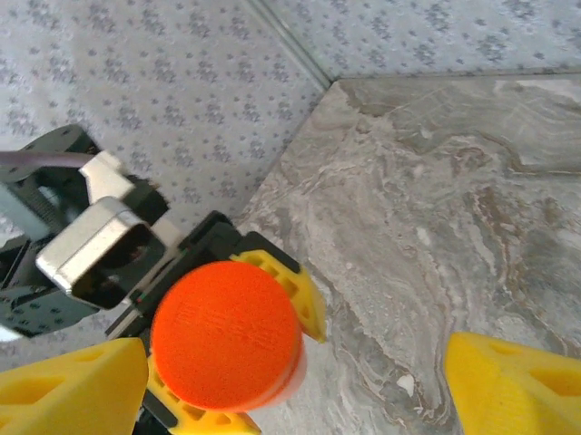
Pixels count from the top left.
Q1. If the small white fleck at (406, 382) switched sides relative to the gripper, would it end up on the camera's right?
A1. no

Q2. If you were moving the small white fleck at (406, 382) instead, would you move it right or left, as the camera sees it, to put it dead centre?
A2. left

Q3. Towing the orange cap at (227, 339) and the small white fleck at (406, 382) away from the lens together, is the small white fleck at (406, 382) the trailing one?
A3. no

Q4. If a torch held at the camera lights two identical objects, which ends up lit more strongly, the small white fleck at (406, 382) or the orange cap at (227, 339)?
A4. the orange cap

